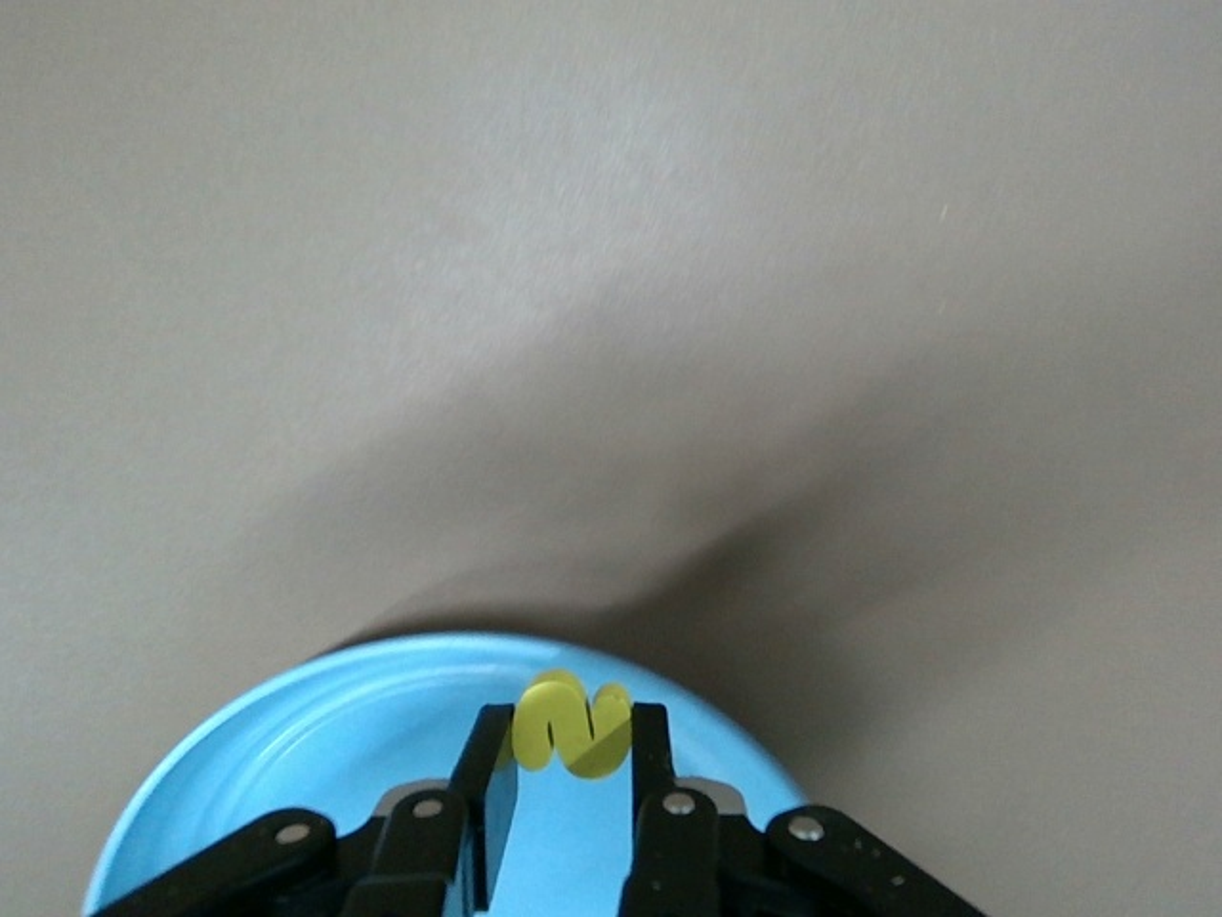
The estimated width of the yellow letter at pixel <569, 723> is 2.4 cm.
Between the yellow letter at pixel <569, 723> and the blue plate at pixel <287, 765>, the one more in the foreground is the yellow letter.
